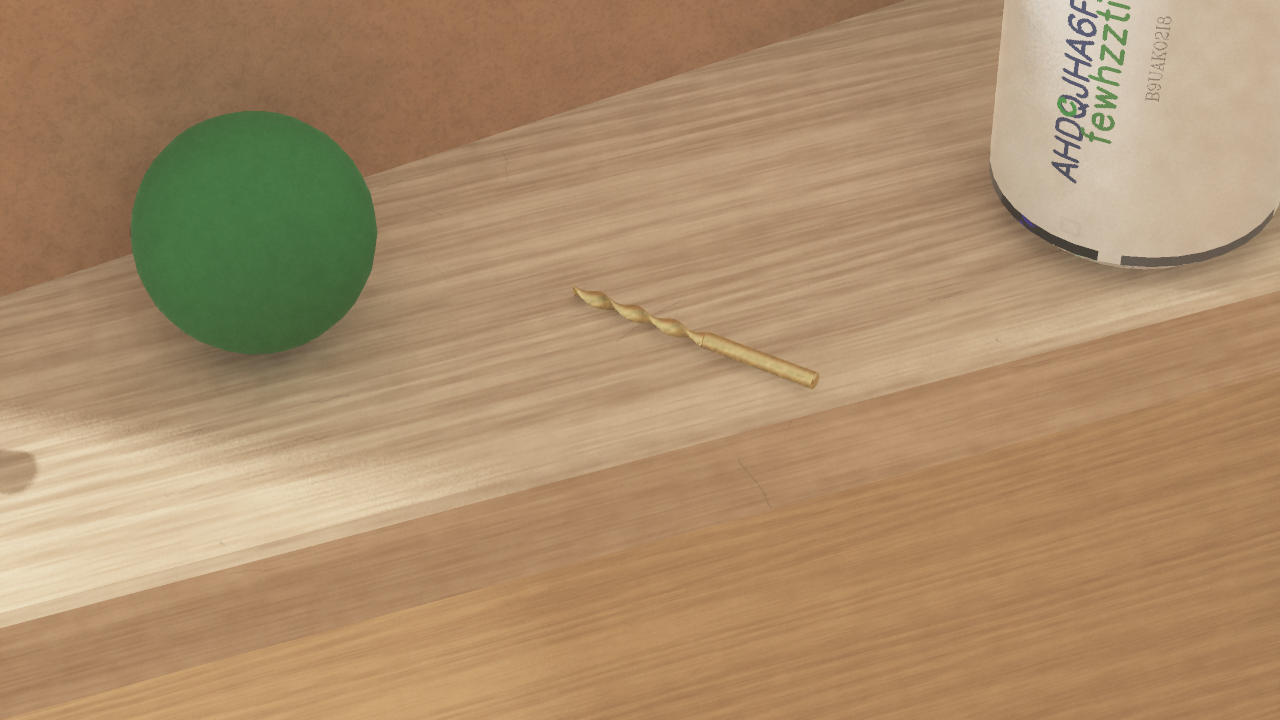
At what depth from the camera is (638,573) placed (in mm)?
1624

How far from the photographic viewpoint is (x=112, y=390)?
0.485 metres

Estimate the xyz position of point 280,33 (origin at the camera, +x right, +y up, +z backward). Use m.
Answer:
(-0.078, 0.070, -0.498)

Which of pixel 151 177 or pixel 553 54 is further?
pixel 553 54

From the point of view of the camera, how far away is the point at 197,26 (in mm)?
487

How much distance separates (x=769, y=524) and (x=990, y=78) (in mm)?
1115

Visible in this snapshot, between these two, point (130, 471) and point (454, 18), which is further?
point (454, 18)

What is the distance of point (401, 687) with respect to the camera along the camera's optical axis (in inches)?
61.29

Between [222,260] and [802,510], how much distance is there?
1228 mm

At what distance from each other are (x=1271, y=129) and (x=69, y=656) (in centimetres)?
26.6

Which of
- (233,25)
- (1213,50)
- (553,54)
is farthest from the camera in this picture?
(553,54)

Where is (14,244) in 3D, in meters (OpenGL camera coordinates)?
(-0.136, 0.025, -0.501)

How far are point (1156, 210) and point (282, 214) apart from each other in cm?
18.1

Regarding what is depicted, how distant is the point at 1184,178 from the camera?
0.478 metres

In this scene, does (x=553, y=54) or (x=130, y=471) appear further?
(x=553, y=54)

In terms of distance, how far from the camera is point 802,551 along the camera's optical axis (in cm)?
163.4

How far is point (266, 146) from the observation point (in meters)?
0.463

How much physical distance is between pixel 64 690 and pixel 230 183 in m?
0.106

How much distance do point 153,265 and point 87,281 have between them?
5.1cm

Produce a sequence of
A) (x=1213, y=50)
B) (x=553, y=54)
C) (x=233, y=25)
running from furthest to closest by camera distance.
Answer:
(x=553, y=54) > (x=233, y=25) > (x=1213, y=50)

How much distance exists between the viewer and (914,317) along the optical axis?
1.621 feet

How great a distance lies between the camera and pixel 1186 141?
0.471 metres

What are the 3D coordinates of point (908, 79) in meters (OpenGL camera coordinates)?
(0.064, 0.067, -0.554)
